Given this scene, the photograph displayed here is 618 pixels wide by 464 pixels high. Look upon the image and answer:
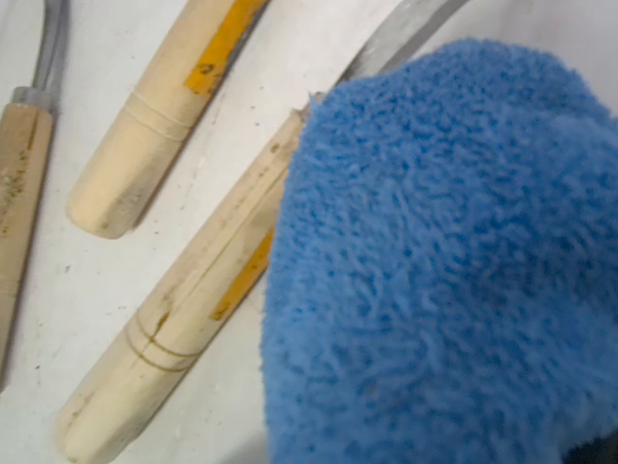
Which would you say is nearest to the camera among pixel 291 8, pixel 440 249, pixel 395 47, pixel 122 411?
pixel 440 249

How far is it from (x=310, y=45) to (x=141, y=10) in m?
0.112

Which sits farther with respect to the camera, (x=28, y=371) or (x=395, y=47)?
(x=28, y=371)

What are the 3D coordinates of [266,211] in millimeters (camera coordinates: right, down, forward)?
(-11, -6, 152)

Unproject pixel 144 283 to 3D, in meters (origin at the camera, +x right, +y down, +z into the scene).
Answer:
(-0.061, 0.018, 0.209)

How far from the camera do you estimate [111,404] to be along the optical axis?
0.555ft

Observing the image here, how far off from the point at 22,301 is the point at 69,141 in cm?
7.3

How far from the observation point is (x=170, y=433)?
0.183m

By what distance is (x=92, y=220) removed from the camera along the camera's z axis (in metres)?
0.201

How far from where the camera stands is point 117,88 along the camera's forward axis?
0.250 m

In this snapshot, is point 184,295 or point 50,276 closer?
point 184,295

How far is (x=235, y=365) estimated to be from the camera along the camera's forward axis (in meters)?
0.171

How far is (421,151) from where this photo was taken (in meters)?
0.074

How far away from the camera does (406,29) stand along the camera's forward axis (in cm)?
14.6

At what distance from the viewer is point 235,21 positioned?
189 millimetres

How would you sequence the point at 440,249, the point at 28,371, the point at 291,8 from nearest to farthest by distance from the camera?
the point at 440,249
the point at 291,8
the point at 28,371

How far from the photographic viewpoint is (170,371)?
16.8 cm

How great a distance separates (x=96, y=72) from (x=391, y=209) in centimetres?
23.4

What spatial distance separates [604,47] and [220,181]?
0.439 ft

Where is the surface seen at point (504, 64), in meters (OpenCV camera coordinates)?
(0.034, -0.027, 0.081)

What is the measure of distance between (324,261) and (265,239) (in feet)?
0.272

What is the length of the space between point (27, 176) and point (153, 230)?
8.8 cm

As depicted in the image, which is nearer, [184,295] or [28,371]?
[184,295]
